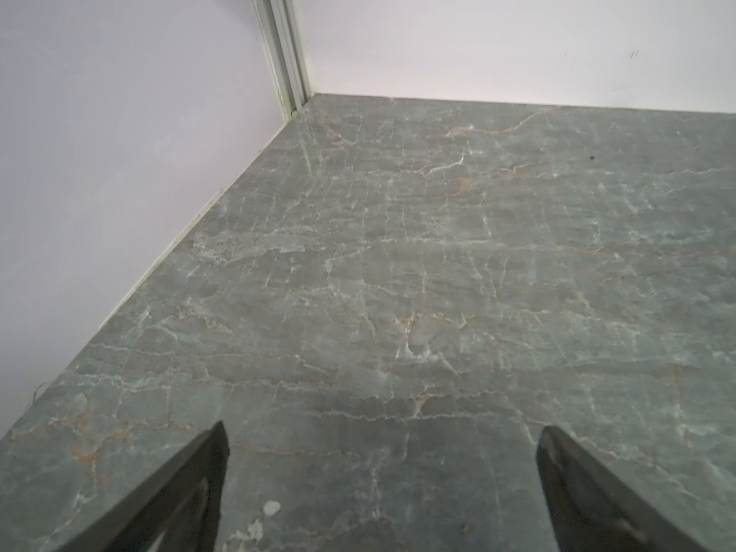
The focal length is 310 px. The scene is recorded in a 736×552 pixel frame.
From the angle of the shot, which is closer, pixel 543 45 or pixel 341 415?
pixel 341 415

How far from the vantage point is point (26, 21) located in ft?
0.619

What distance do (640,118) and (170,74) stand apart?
18.07 inches

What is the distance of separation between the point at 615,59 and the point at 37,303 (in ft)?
1.773

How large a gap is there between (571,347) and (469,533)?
10.6cm

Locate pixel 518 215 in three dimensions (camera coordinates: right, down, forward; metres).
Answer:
(0.120, -0.045, 0.243)

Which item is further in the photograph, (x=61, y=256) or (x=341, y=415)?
(x=61, y=256)

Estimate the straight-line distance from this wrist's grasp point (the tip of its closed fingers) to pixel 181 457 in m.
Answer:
0.052

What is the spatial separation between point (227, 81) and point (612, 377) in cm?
41.4

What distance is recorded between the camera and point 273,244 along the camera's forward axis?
250 millimetres

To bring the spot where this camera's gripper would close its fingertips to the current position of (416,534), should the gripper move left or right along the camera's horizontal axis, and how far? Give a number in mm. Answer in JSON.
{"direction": "right", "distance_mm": 20}

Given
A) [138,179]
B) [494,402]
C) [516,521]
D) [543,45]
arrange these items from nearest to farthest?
[516,521]
[494,402]
[138,179]
[543,45]

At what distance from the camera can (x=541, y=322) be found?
0.611ft

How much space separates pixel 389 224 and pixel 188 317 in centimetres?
15.9

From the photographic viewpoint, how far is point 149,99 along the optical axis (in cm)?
26.6

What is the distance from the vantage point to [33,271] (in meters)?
0.209

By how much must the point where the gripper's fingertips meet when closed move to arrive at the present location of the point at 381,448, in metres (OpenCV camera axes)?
(0.006, 0.030, 0.060)

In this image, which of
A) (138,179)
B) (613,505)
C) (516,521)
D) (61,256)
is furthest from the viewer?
(138,179)

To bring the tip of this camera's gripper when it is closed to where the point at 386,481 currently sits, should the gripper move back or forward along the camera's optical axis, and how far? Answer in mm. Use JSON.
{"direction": "forward", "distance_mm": 51}

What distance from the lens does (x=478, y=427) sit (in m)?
0.155

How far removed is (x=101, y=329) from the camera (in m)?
0.218

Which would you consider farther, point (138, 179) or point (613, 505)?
point (138, 179)

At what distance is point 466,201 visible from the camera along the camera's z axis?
0.852 ft

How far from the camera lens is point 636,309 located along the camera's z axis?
185 mm

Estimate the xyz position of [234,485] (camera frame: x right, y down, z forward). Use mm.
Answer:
(-64, 94, 151)

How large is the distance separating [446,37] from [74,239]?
400 millimetres

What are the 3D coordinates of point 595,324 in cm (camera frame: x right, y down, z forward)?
(13.6, 2.7, 18.2)
